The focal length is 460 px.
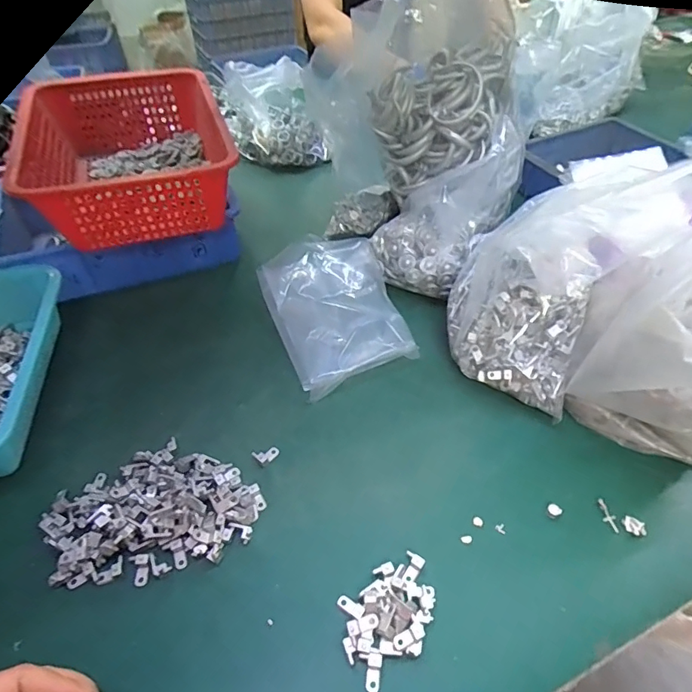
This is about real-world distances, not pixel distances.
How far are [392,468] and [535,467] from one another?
0.14 metres

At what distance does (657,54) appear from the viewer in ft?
3.92

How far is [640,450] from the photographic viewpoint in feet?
1.49

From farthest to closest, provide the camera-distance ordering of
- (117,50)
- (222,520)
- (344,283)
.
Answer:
1. (117,50)
2. (344,283)
3. (222,520)

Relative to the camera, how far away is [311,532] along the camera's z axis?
41.0cm

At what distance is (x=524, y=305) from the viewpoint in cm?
50.9

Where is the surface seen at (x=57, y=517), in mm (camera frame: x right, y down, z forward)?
(-266, 159, 427)

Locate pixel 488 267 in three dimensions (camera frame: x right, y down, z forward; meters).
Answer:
(0.155, -0.085, 0.498)

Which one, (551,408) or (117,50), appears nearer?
(551,408)

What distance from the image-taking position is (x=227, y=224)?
631mm

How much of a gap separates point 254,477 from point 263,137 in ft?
1.98

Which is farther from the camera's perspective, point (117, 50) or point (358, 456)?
point (117, 50)

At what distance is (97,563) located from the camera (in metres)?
0.39

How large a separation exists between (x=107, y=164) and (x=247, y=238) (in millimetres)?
205

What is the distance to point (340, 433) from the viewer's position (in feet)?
1.56

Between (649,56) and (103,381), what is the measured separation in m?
1.47

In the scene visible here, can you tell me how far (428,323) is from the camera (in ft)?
1.89

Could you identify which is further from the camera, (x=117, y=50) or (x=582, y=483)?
(x=117, y=50)

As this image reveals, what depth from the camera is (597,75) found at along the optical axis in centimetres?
88.8

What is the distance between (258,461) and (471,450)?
0.704 ft

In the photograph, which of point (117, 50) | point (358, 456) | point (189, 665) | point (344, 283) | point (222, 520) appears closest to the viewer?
point (189, 665)

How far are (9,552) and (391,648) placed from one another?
34.3 centimetres

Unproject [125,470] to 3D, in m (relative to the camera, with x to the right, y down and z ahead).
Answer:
(-0.215, 0.122, 0.452)
